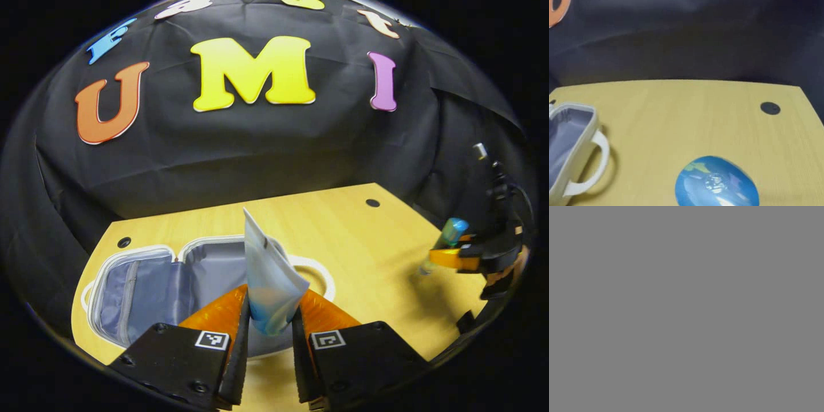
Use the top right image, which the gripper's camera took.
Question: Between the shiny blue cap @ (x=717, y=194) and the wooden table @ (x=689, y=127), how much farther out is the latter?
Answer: About 14 in

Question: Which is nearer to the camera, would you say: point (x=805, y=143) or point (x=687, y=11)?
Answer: Point (x=805, y=143)

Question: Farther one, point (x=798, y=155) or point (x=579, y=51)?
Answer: Point (x=579, y=51)

